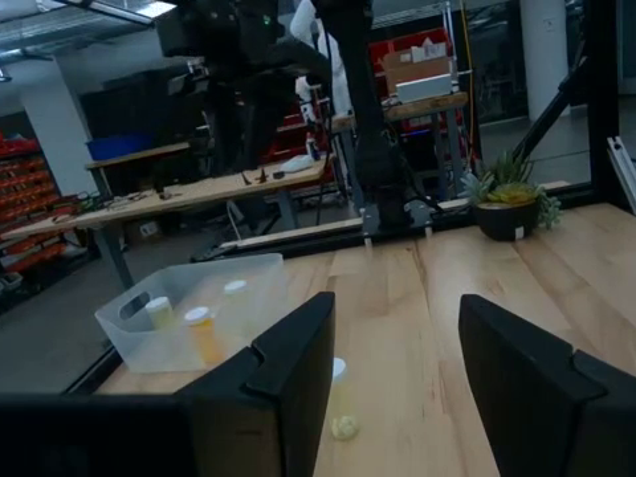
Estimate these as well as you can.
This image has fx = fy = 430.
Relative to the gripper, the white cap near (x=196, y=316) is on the left.
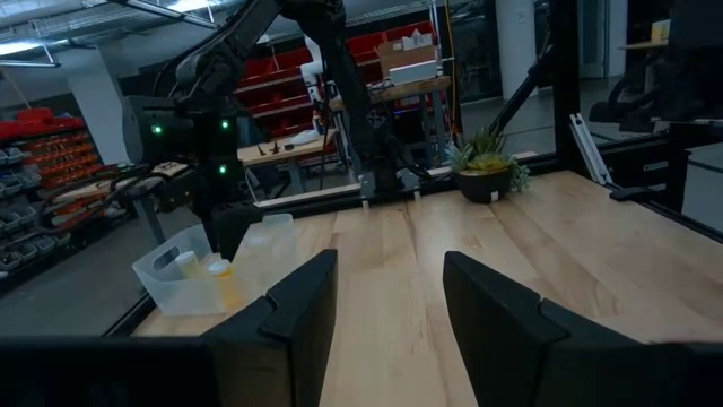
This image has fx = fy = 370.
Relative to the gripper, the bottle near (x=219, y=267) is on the left.
